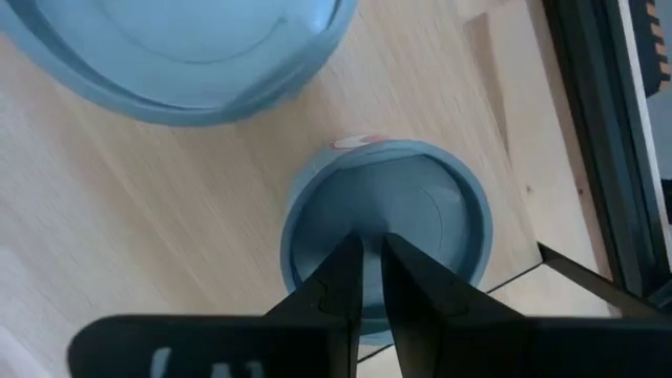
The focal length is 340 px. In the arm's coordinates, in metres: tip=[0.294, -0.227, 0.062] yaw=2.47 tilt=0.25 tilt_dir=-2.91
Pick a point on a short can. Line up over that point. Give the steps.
Short can: at (389, 225)
Spot straight below the gripper: (355, 225)
Offset right in the image ≈ 0.006 m
Offset up in the image ≈ 0.007 m
Image right, in the arm's axes = (cos(yaw), sin(yaw)) = (cos(2.47), sin(2.47)) = (-0.783, 0.622)
Image up, in the arm's axes = (-sin(yaw), cos(yaw)) = (-0.622, -0.783)
Move = offset right * image right + offset up * image up = 0.006 * (-0.783, 0.622) + 0.007 * (-0.622, -0.783) = (-0.009, -0.002) m
Goal = tip + move = (0.294, -0.227) + (-0.009, -0.002) = (0.285, -0.229) m
Distance to move = sqrt((-0.009)^2 + (-0.002)^2) = 0.009 m
Already lined up (within 0.02 m)? 0.009 < 0.02, so yes
